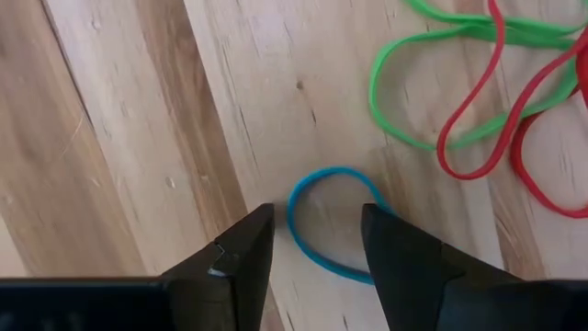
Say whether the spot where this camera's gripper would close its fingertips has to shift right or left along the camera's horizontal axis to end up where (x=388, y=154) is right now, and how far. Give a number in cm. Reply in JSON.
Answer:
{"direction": "right", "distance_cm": 2.1}

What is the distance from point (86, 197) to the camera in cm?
10.2

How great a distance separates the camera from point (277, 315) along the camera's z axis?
0.110m

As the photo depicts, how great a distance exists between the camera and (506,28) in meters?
0.094

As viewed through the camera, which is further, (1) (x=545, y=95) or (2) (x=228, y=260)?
(1) (x=545, y=95)

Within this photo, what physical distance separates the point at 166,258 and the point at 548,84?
144 mm

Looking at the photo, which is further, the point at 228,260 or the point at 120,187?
the point at 120,187

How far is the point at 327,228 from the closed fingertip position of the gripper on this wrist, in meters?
0.005

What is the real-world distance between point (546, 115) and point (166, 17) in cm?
12.9

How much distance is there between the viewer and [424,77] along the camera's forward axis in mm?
97

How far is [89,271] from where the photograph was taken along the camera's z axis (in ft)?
0.348

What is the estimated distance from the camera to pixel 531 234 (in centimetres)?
10.7

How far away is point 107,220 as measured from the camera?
0.103m

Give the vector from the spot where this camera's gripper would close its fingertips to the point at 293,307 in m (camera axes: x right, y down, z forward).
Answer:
(-0.011, 0.033, 0.000)

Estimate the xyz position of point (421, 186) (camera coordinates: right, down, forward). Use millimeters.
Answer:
(44, 6, 103)

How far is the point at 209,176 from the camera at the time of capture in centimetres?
10.1

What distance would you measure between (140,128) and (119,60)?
0.073 ft

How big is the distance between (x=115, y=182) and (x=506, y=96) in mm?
135

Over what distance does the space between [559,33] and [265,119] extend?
99 mm

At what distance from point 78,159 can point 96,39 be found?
0.040m

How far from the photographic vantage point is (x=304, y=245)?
0.106 metres

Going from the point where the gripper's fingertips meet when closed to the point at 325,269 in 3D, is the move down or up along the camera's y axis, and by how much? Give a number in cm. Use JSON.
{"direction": "down", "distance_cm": 1.8}

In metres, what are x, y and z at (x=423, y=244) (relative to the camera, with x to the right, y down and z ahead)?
(0.032, 0.019, 0.074)

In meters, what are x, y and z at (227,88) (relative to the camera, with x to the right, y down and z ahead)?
(-0.022, -0.026, 0.097)
